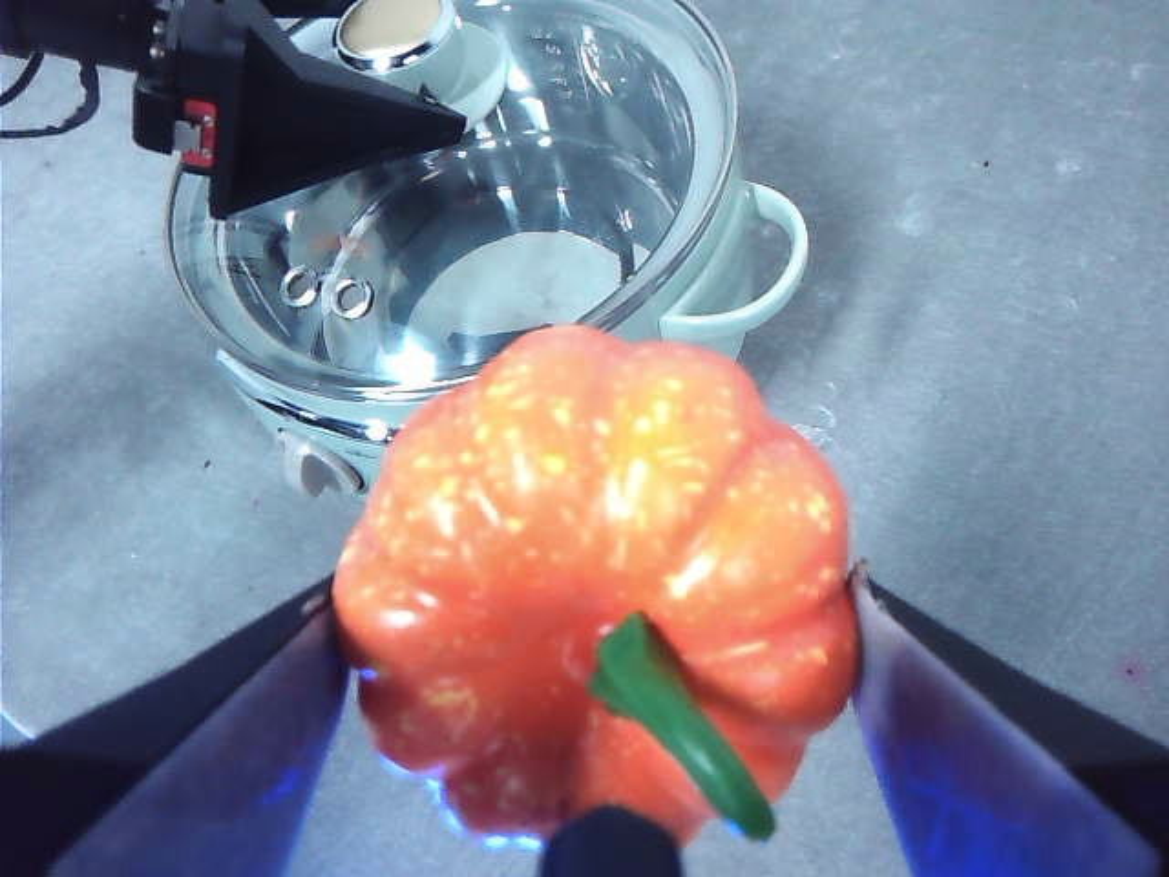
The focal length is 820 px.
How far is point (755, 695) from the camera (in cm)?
9.7
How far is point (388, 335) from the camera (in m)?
0.428
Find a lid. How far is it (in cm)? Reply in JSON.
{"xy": [379, 269], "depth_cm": 44.5}
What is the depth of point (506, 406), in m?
0.104
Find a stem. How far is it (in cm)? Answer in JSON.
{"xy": [640, 684], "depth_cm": 9.2}
